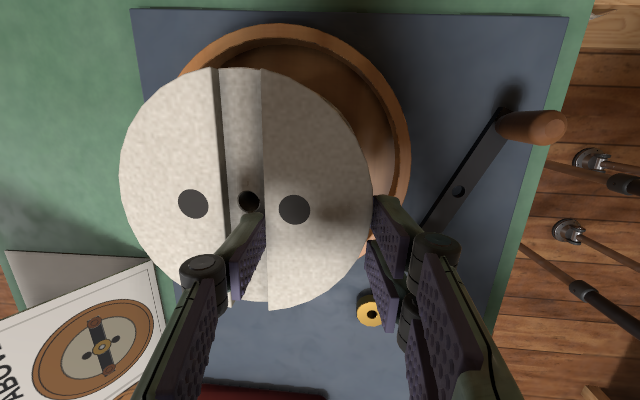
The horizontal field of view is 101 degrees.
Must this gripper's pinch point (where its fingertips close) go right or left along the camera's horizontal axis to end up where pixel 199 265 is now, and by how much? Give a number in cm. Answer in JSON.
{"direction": "left", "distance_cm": 4.0}

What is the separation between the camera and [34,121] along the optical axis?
0.899 feet

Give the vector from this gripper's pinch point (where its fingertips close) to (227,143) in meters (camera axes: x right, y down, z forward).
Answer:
(-0.045, -0.051, 0.003)

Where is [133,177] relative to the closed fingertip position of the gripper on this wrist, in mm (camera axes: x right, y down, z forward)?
(-92, -34, 4)

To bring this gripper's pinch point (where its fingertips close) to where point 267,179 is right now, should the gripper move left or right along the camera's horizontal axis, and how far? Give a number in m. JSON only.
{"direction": "left", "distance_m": 0.024}

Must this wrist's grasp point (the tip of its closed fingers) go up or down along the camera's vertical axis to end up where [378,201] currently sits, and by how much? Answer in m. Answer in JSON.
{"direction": "up", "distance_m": 0.022}

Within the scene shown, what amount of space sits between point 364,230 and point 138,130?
0.12 metres

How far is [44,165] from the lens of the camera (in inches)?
11.37

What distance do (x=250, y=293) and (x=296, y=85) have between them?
0.393 feet

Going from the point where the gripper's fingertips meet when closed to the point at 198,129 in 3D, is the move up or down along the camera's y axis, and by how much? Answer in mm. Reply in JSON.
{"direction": "up", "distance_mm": 55}

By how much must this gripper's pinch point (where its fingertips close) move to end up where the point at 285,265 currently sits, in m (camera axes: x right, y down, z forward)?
(-0.017, 0.013, 0.014)

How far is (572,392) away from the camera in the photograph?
1.30 meters

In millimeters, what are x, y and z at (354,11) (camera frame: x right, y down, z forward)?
(29, -160, 224)

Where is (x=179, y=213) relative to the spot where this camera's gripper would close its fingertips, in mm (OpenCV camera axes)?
(-72, -15, 8)

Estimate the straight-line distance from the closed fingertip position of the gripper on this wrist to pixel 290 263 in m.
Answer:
0.02

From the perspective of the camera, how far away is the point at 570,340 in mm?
1204

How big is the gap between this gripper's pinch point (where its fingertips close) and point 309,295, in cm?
3.7

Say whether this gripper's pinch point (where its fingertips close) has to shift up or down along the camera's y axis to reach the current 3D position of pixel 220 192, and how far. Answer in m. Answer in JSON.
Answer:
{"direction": "up", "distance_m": 0.026}

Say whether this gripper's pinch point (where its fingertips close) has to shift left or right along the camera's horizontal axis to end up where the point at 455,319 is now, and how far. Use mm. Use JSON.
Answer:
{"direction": "right", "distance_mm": 30}

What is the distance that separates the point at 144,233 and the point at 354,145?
0.12 m
